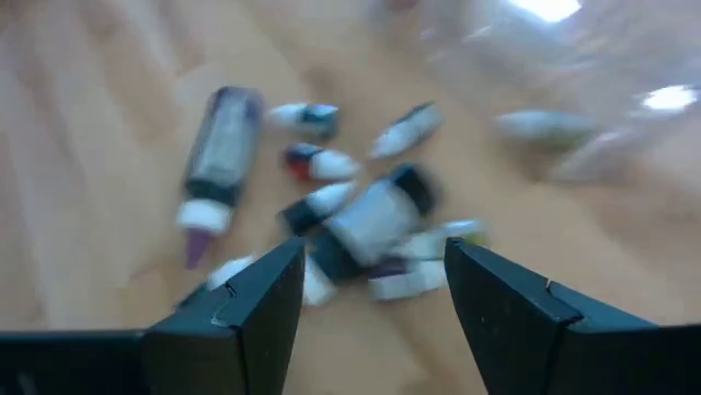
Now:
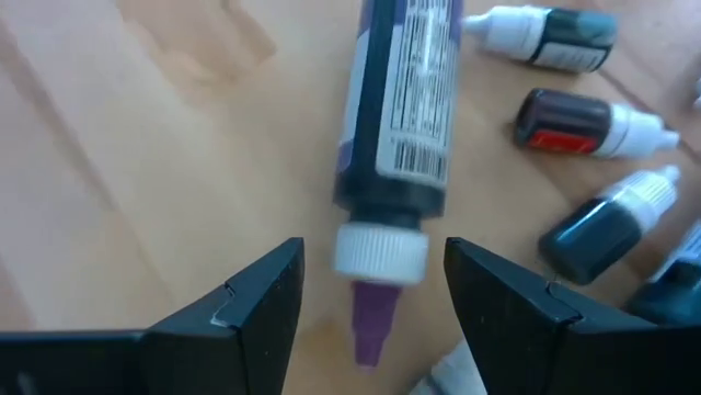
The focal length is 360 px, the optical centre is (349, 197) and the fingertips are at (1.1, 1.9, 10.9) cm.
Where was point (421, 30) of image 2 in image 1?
[230, 115]
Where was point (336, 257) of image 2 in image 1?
[181, 215]
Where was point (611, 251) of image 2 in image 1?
[304, 218]
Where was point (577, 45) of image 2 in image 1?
[316, 121]
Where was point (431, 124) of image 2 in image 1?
[228, 156]
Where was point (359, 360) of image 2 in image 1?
[188, 266]
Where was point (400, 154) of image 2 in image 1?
[210, 168]
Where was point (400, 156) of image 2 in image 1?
[210, 169]
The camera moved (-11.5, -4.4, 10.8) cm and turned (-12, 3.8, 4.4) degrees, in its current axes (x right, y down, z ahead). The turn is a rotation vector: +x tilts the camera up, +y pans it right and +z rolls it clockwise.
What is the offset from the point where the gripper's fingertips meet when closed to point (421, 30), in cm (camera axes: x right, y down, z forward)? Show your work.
In image 1: (230, 115)
Lens distortion: small
Corrected for the turn = (230, 115) rotated by (12, -3.8, -4.4) degrees = (183, 39)
Disparity in x = 183 - 421 = -238 px
Pixels from centre = 183 - 349 = -166 px
Depth = (focal length × move right - pixels from centre × move ahead) / disparity = (360 × (-11.5) - (-166) × 10.8) / (-238) = (-4140 - (-1792.8)) / (-238) = -2347.2 / (-238) = 9.9 cm
Right of the camera = (x - centre x) × depth / focal length = (421 - 349) × 9.9 / 360 = 2.0 cm
Down from the camera = (y - centre y) × depth / focal length = (30 - 197) × 9.9 / 360 = -4.6 cm
Offset = (right, down, depth) - fingertips = (2.0, -4.6, 9.9) - (1.1, 1.9, 10.9) = (0.9, -6.5, -1.0) cm
Would closing now pinch that exact spot? no
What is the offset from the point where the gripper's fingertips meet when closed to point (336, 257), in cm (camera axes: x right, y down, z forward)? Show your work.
In image 1: (181, 215)
Lens distortion: small
Corrected for the turn = (181, 215) rotated by (12, -3.8, -4.4) degrees = (148, 153)
Disparity in x = 148 - 336 = -188 px
Pixels from centre = 148 - 349 = -201 px
Depth = (focal length × move right - pixels from centre × move ahead) / disparity = (360 × (-11.5) - (-201) × 10.8) / (-188) = (-4140 - (-2170.8)) / (-188) = -1969.2 / (-188) = 10.5 cm
Right of the camera = (x - centre x) × depth / focal length = (336 - 349) × 10.5 / 360 = -0.4 cm
Down from the camera = (y - centre y) × depth / focal length = (257 - 197) × 10.5 / 360 = 1.8 cm
Offset = (right, down, depth) - fingertips = (-0.4, 1.8, 10.5) - (1.1, 1.9, 10.9) = (-1.5, -0.1, -0.4) cm
Would closing now pinch that exact spot? yes
